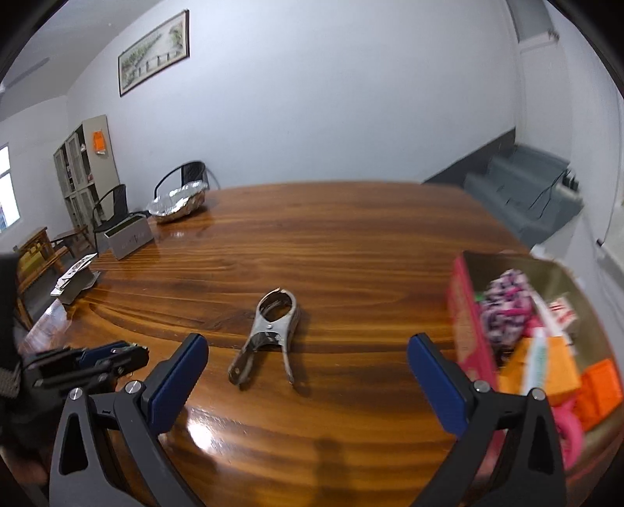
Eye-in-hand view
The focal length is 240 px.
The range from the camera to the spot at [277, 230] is 17 in.
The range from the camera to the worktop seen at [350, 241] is 15 in.
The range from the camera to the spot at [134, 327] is 10 in.
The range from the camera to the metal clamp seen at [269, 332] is 8 in.
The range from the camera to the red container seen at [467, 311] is 6 in.
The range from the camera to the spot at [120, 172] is 88 in.
